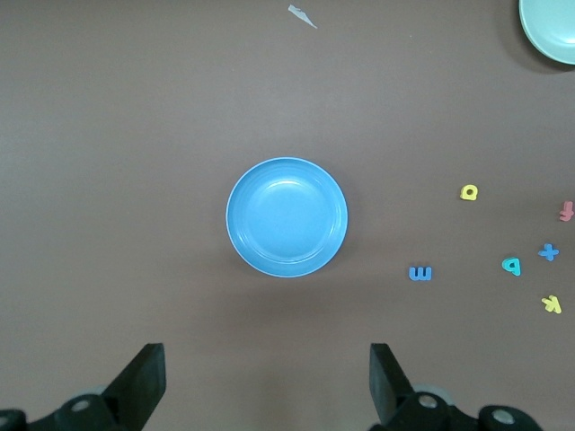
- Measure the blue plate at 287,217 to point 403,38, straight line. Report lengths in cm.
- About 34.2 centimetres apart.
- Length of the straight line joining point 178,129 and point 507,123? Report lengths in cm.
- About 53.9 centimetres apart.
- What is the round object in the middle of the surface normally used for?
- Serving or holding food.
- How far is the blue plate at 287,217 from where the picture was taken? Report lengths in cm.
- The camera is 58.5 centimetres from the blue plate at 287,217.
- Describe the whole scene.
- A blue plate sits near the middle of a plain grey-brown surface, with part of a pale turquoise dish at the top right corner. Several small yellow, blue, turquoise and pink pieces, some shaped like letters, are scattered on the right, and a small pale scrap lies near the top. Two dark gripper fingers reach in from the bottom corners.
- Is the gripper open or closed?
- It's open.
